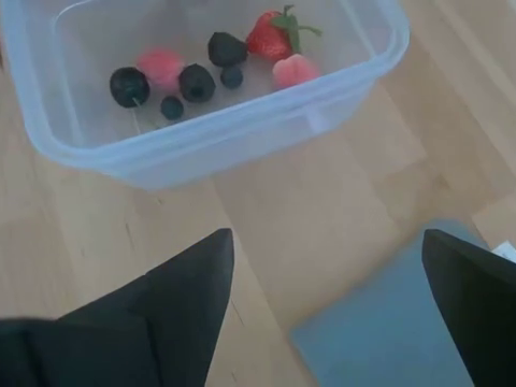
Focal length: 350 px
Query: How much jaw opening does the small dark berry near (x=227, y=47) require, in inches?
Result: 1.0 inches or so.
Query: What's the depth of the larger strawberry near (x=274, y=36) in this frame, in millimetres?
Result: Estimated at 241 millimetres.
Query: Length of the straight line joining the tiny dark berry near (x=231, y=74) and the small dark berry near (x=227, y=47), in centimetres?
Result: Estimated: 2.0 centimetres.
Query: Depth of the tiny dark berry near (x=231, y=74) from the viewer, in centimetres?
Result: It's 23.4 centimetres away.
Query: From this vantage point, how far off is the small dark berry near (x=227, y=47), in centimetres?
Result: I'd estimate 23.6 centimetres.
